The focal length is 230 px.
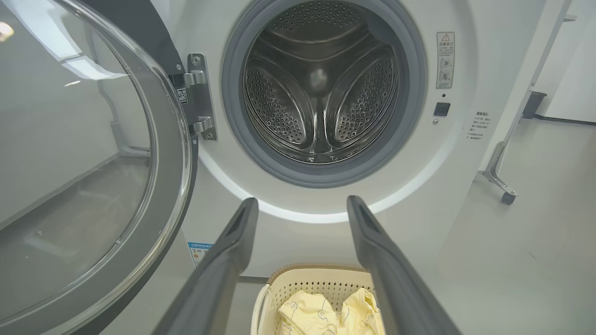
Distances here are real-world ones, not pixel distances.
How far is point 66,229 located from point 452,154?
1.764 ft

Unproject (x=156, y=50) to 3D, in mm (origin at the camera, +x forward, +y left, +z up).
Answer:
(274, 173, 158)

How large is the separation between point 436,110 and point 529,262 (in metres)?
0.712

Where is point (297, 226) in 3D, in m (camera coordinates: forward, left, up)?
(0.483, 0.000, -0.102)

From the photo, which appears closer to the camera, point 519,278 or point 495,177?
point 519,278

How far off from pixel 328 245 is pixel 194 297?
1.545 ft

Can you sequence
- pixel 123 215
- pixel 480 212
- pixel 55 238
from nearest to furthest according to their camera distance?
pixel 55 238
pixel 123 215
pixel 480 212

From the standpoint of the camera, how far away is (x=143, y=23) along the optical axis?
248 mm

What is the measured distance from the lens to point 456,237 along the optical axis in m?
0.784

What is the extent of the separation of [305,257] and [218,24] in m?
0.480

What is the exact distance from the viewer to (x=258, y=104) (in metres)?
0.416

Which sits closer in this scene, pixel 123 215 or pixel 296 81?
pixel 123 215

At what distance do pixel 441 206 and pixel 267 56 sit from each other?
0.427 m

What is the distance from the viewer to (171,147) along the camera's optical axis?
0.261 metres

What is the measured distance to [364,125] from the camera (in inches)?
16.82

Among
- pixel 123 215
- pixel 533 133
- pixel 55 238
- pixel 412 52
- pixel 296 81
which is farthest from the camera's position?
pixel 533 133

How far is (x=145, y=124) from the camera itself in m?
0.264

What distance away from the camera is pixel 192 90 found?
0.355 metres

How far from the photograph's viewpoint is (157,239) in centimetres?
23.9

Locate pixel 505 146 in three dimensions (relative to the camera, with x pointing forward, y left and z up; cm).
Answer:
(103.7, -98.2, 15.0)

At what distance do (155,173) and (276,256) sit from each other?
339mm

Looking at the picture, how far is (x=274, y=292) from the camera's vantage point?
44.6cm
